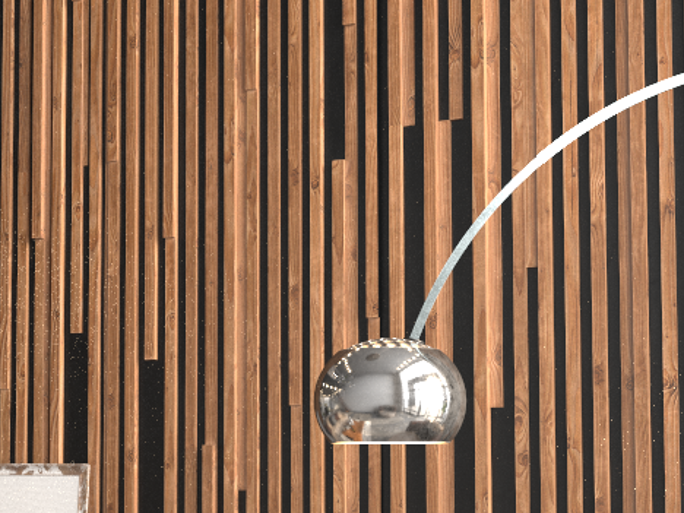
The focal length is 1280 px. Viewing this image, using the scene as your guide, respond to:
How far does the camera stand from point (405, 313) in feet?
14.5

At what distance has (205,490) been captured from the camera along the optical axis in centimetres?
456

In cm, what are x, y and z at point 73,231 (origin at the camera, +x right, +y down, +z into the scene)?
(-105, -10, 496)

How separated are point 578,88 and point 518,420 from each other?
110 centimetres

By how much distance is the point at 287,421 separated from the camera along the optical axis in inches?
178

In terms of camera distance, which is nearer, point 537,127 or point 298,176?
point 537,127

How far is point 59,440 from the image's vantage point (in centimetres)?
484

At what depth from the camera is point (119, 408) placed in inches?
189

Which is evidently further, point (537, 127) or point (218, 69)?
point (218, 69)

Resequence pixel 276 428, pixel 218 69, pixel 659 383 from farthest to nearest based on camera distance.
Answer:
pixel 218 69
pixel 276 428
pixel 659 383

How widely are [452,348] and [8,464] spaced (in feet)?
6.02

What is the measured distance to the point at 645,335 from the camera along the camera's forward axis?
161 inches

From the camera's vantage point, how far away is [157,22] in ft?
16.3

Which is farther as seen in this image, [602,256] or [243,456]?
[243,456]

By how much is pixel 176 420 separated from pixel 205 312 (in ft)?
1.36

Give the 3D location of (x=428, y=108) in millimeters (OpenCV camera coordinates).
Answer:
(289, -494, 4467)

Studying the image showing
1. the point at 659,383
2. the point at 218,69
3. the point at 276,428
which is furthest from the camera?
the point at 218,69

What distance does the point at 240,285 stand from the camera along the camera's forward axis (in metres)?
4.66

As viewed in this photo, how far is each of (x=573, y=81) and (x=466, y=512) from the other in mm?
1447

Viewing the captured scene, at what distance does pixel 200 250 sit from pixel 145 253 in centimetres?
23

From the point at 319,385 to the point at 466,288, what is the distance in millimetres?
1763

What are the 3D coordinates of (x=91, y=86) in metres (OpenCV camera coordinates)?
(-0.98, -0.66, 5.02)

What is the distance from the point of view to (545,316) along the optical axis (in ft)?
13.8
